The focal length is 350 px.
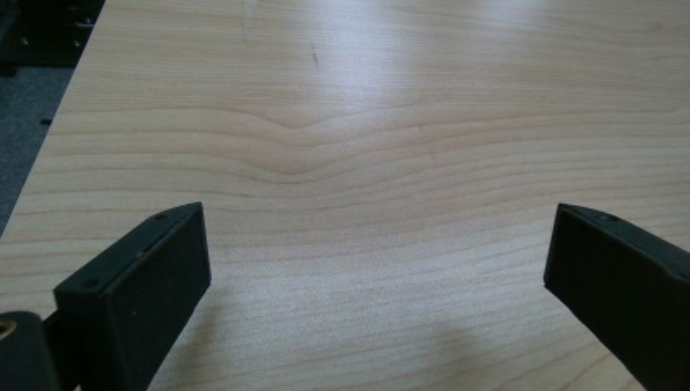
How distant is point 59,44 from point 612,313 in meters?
1.530

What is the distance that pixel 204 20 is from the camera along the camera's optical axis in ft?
0.612

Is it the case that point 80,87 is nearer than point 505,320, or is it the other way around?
point 505,320

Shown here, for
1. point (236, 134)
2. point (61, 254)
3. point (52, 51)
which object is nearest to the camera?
point (61, 254)

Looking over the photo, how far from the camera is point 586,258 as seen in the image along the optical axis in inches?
3.13

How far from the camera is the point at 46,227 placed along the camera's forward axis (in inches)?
4.39

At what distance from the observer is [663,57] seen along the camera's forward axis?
0.236m

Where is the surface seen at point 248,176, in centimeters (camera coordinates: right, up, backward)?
(-3.7, 0.7, -13.3)

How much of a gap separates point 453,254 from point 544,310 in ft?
0.114

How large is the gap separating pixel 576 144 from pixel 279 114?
144 millimetres

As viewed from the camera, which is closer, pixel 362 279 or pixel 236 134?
pixel 362 279

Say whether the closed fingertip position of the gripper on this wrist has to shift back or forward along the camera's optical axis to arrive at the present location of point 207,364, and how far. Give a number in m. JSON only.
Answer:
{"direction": "back", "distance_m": 0.017}

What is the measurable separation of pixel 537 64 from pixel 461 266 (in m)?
0.151

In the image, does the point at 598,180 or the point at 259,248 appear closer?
the point at 259,248

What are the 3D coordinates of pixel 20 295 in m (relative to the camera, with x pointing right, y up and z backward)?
(-0.092, -0.028, -0.099)

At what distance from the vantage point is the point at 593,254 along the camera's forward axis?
0.078 meters

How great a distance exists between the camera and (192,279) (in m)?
0.081

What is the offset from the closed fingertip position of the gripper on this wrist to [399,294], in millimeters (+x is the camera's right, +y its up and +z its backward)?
(8, -25, -2)

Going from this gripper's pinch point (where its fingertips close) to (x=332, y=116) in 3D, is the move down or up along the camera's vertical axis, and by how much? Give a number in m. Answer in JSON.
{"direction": "up", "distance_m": 0.043}

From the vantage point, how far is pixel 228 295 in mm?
108

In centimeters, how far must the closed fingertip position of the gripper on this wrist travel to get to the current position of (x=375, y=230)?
1.5

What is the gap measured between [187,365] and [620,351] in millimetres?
103

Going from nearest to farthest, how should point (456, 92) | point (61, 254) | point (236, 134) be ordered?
point (61, 254) → point (236, 134) → point (456, 92)

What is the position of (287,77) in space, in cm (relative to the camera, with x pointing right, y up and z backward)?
(-2.8, 5.7, -16.9)

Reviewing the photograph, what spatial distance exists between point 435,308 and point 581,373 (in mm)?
48

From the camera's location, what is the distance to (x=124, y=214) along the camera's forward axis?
4.64 inches

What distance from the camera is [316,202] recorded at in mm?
131
